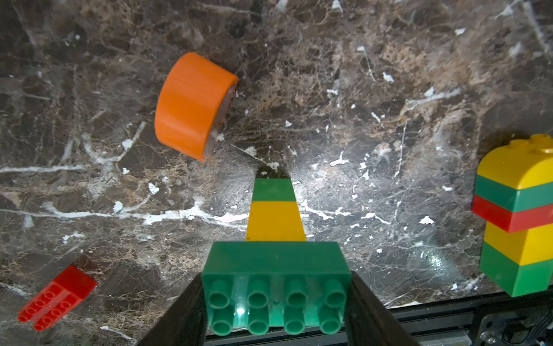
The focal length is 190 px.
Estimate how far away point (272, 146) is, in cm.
15.9
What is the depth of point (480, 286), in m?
0.223
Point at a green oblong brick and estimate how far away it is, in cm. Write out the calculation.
Position in the image: (275, 190)
Edges: (253, 190), (293, 190)
Size in the image = 293 - 253 = 40 px
Real size ≈ 3.0 cm
Distance = focal length * real size / size in the image = 190 * 3.0 / 40 = 14.2 cm
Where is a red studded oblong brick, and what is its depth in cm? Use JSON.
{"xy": [72, 285], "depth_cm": 18.7}
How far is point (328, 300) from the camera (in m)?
0.076
